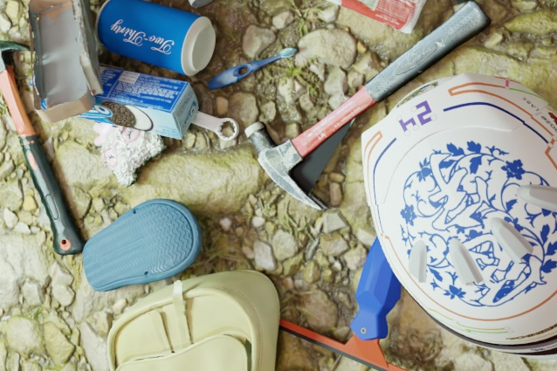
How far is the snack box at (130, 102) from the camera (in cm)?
106.4
